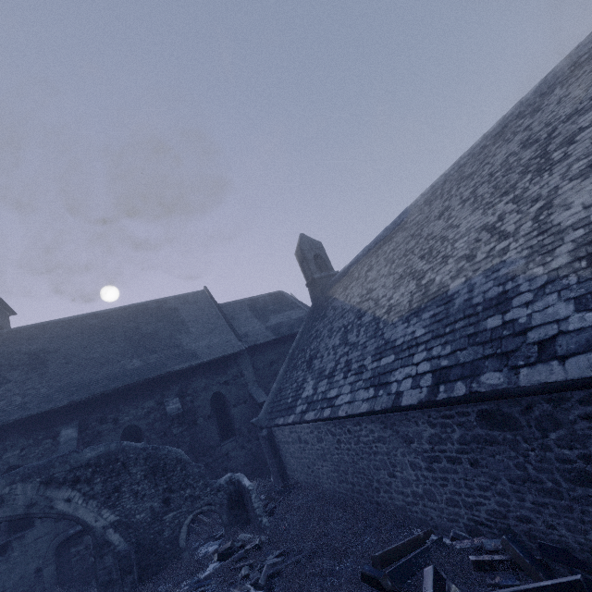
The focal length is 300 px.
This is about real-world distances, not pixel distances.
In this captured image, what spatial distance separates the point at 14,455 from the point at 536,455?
17993 millimetres

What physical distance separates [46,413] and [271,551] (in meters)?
12.1

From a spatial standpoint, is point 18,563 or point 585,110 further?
point 18,563

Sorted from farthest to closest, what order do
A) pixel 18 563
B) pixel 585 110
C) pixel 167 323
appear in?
pixel 167 323
pixel 18 563
pixel 585 110

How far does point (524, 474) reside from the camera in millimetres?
4500

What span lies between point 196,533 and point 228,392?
645 cm

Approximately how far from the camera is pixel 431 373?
5883 millimetres

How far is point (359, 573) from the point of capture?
18.2 ft

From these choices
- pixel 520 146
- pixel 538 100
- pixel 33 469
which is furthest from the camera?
pixel 33 469

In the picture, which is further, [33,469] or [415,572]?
[33,469]

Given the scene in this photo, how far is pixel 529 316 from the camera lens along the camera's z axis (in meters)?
4.58

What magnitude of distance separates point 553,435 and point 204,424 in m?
15.1

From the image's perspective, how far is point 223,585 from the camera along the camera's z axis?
25.1 ft

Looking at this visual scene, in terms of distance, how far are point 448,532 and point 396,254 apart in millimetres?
8066

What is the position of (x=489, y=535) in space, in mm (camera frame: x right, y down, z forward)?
(3417, 4216, 5219)

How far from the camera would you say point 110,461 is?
10078 millimetres

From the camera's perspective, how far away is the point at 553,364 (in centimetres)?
387

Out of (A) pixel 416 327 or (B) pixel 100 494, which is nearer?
(A) pixel 416 327

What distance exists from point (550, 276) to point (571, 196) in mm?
1650

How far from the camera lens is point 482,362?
194 inches

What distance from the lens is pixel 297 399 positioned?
12.3 m

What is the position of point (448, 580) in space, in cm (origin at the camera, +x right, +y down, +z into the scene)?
(242, 452, 471)

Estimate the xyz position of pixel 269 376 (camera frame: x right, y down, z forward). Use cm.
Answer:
(-164, 502, 1838)
